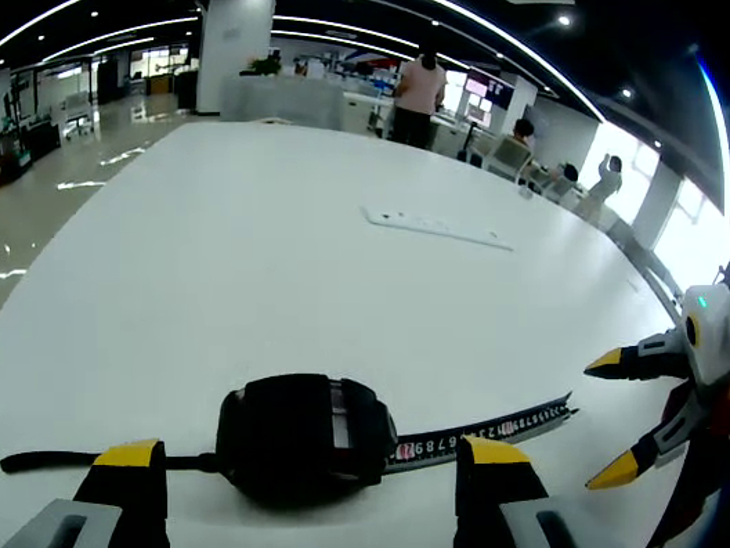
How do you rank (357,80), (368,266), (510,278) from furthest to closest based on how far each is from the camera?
(357,80)
(510,278)
(368,266)

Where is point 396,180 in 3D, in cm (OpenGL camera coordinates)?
(6.9, 19.9, -60.4)

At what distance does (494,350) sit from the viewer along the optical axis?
0.287m

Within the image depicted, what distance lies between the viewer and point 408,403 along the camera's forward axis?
8.36 inches

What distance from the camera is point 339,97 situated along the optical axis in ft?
3.081

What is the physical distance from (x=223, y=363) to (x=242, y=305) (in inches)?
2.46

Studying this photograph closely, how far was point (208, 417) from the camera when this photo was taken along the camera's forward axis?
0.520ft

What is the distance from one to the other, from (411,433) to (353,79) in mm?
5675

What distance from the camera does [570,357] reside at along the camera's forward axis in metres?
0.320

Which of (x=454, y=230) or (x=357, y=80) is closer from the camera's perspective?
(x=454, y=230)

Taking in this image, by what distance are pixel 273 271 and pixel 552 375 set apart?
339 millimetres

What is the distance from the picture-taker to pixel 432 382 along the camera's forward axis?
0.769ft

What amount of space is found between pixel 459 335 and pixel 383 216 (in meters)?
0.227

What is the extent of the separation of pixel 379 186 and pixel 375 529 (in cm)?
53.1

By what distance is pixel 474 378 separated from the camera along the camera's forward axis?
0.820 feet

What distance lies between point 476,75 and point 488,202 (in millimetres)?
4540

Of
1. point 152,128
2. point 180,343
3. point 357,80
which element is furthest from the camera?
point 357,80

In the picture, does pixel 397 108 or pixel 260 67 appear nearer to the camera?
pixel 397 108

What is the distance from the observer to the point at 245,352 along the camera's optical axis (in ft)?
0.680

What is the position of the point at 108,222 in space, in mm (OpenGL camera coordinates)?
(-335, 80, -277)

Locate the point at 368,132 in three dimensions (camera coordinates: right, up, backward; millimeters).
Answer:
(88, 1765, -3369)

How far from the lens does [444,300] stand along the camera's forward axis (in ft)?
1.070

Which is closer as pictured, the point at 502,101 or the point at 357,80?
the point at 502,101
